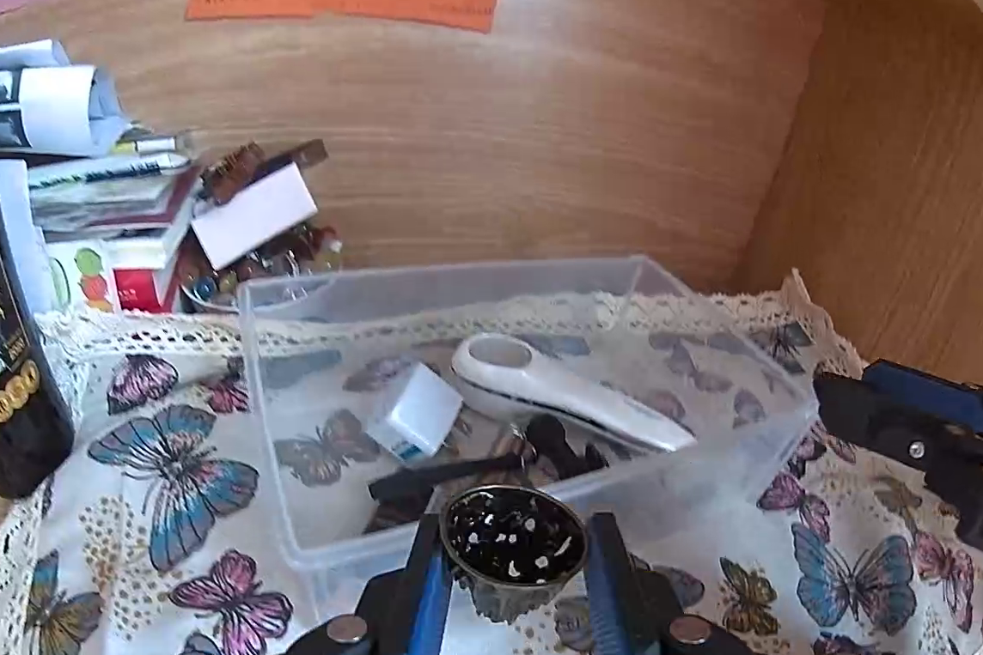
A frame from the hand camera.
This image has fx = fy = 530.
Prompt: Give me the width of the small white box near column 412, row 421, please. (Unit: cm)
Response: It's about 3.4 centimetres across.

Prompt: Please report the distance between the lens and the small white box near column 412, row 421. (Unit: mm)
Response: The small white box near column 412, row 421 sits about 227 millimetres away.

